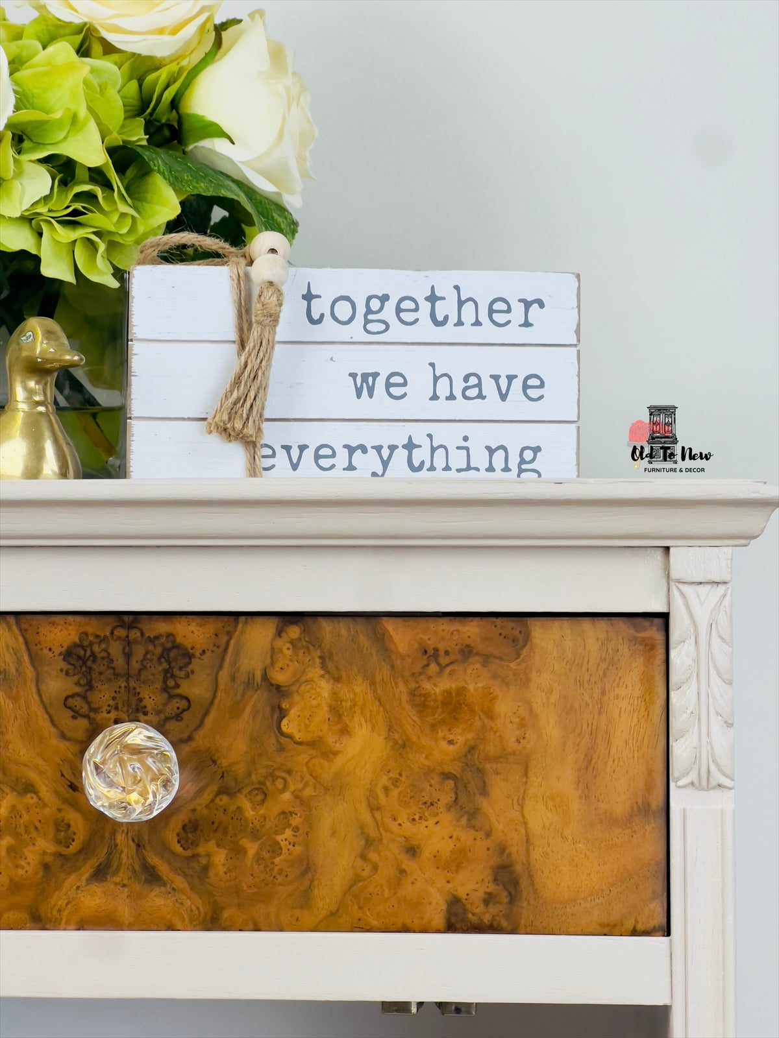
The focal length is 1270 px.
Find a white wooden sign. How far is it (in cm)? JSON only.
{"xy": [366, 375], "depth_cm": 47.5}
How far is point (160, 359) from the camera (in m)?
0.47
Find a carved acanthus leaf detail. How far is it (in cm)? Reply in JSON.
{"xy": [700, 685], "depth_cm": 43.6}
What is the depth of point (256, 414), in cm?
46.6
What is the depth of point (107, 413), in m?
0.58
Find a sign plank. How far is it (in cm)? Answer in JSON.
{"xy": [363, 382], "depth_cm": 47.5}
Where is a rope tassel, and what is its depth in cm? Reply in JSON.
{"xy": [248, 329], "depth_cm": 47.3}
